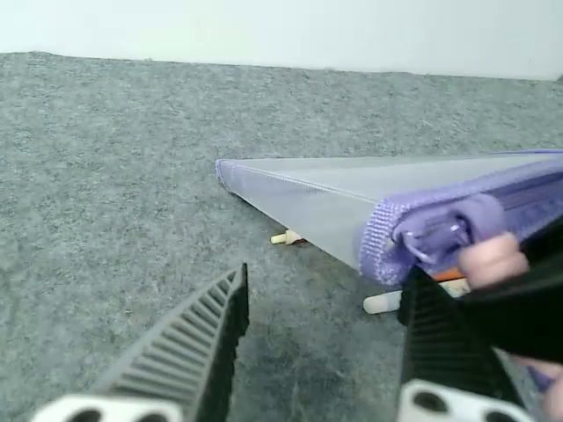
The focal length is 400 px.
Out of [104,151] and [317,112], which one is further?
[317,112]

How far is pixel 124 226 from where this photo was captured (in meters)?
0.280

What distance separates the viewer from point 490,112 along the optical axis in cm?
48.6

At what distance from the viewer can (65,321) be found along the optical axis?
22.8 cm

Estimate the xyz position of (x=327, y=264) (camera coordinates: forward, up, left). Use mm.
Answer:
(288, -39, -35)

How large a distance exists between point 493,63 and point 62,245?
560 mm

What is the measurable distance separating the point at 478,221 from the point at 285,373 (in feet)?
0.529

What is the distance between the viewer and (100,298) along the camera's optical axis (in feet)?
0.792

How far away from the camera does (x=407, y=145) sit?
1.339 feet

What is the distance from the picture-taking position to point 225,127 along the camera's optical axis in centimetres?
37.6

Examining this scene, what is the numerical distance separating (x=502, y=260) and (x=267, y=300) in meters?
0.178

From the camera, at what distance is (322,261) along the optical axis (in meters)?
0.289

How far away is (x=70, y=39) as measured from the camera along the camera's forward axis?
0.401 metres

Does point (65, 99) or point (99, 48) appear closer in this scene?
point (65, 99)

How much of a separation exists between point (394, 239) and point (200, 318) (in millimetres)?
63

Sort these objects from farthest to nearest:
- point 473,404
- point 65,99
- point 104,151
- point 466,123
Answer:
point 466,123
point 65,99
point 104,151
point 473,404

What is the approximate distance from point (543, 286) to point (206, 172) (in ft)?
0.915

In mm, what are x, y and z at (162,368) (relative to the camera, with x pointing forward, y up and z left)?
(84, -33, 25)

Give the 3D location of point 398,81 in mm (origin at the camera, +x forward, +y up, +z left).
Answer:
(498, 162, -148)

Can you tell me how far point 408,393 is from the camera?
75 millimetres

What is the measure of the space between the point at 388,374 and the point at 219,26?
373 mm

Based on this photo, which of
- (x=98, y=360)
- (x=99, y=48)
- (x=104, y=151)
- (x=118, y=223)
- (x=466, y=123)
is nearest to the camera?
(x=98, y=360)
